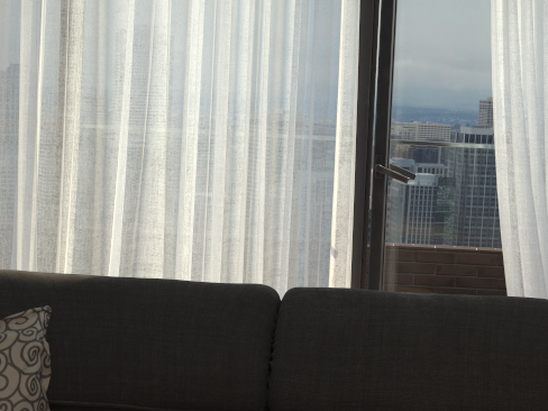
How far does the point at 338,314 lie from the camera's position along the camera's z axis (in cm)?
223

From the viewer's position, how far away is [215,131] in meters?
3.79

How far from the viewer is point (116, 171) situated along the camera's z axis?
3.95 meters

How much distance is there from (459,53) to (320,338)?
85.9 inches

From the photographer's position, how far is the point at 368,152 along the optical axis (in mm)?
3964

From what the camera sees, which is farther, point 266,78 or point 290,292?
point 266,78

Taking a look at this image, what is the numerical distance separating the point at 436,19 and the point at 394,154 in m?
0.59

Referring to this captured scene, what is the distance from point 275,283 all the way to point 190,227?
0.41 m

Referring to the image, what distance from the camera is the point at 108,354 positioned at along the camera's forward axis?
2202mm

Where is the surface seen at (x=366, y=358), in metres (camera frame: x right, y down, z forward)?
(0.20, 0.33, 2.15)

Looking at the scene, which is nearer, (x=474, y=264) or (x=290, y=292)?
(x=290, y=292)

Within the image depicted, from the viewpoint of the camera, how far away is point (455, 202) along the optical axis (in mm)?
4122

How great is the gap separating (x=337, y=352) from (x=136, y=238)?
6.28 ft

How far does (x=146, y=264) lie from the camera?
399 cm

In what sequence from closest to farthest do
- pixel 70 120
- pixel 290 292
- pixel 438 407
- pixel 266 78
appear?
pixel 438 407 < pixel 290 292 < pixel 266 78 < pixel 70 120

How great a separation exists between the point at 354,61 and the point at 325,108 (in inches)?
8.2

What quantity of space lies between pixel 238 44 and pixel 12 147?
0.96m

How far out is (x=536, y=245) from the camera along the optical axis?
3.44 metres

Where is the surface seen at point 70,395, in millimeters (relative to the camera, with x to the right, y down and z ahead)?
(-425, 398, 2186)

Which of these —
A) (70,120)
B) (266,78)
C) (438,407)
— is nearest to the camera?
(438,407)

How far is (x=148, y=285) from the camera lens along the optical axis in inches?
92.0

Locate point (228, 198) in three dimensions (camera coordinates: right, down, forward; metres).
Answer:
(-0.17, -0.03, 3.88)

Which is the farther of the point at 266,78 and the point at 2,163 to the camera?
the point at 2,163
